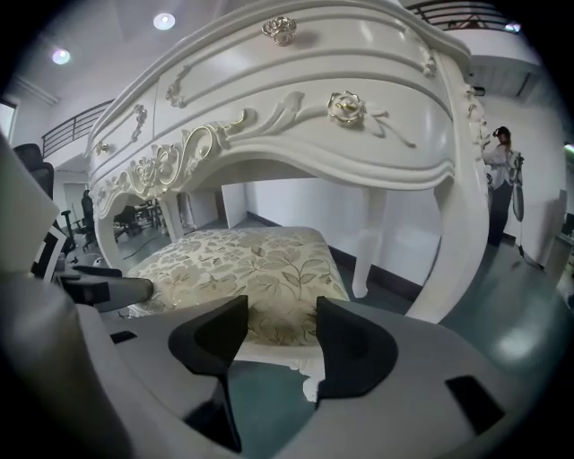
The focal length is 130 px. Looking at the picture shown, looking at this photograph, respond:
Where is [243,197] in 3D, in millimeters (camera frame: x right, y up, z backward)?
(-644, 457, -1950)

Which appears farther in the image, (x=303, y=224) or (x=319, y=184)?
(x=303, y=224)

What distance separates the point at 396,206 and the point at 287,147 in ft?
2.227

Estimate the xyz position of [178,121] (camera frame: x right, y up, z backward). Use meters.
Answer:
(-0.134, 0.133, -0.115)

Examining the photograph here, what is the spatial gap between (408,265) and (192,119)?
0.892m

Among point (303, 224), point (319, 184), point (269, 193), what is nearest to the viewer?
point (319, 184)

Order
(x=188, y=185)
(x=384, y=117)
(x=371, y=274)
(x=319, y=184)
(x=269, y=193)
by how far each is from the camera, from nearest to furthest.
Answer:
(x=384, y=117) → (x=188, y=185) → (x=371, y=274) → (x=319, y=184) → (x=269, y=193)

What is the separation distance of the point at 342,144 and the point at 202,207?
85.70 inches

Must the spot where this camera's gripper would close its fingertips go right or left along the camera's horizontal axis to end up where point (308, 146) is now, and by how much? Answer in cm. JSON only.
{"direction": "right", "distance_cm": 2.5}

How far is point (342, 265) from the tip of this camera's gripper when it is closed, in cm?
84.6

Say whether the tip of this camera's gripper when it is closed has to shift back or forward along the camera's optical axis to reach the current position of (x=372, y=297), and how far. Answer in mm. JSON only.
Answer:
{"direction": "forward", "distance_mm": 489}

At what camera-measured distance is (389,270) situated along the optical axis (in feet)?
2.032

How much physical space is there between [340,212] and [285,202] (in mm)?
578

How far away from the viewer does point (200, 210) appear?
5.876ft

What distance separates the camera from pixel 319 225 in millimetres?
966

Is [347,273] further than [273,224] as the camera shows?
No

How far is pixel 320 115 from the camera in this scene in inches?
3.45

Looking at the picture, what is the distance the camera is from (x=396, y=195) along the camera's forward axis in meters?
0.526

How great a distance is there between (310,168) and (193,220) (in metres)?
2.044

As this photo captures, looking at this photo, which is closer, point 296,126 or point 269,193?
point 296,126

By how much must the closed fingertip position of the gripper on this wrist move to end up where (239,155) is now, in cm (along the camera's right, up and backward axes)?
(-4.1, 12.7, -1.8)

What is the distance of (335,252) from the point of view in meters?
0.871

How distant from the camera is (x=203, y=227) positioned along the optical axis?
1.766 m

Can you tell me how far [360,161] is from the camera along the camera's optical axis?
0.093m

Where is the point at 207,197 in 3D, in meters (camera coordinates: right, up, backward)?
(-1.228, 0.476, -1.914)

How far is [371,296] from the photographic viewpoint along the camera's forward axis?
602 mm

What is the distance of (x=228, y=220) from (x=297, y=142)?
1.710 meters
